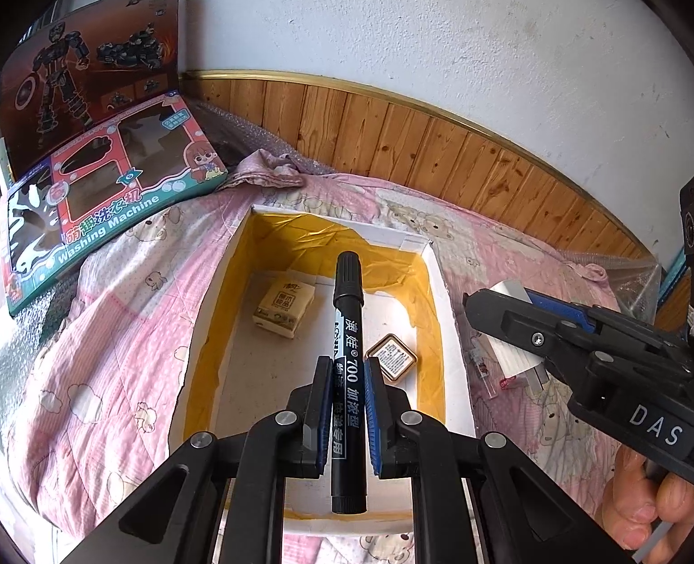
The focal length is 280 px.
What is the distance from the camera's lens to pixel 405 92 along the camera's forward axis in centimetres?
47.7

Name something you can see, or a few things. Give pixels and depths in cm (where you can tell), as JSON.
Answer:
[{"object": "black marker", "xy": [346, 348], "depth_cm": 12.3}, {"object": "beige tissue pack", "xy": [284, 306], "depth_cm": 33.3}, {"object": "pink quilt", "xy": [100, 326]}, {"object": "open box", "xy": [442, 303], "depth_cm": 27.1}, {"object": "small square tin", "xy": [391, 356], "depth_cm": 29.0}]

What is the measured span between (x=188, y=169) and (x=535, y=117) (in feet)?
2.40

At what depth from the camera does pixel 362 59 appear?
435mm

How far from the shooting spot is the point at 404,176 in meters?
0.62

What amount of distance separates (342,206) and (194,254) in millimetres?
303

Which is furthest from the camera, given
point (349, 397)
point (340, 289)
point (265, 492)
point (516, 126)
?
point (516, 126)

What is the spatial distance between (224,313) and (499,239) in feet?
2.11

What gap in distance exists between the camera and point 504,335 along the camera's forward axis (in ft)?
0.33

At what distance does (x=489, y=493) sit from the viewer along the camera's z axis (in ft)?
0.16

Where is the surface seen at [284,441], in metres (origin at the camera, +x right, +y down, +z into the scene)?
(-0.019, 0.047, 0.071)

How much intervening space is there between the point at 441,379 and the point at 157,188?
494mm

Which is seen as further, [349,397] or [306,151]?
[306,151]

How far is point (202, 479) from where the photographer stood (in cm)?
5.0

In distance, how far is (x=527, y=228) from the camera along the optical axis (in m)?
0.65

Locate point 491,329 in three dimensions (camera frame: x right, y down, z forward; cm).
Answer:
(6.3, 2.0, 10.7)

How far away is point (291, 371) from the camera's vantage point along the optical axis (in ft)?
1.00

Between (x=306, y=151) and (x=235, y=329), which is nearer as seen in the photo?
(x=235, y=329)
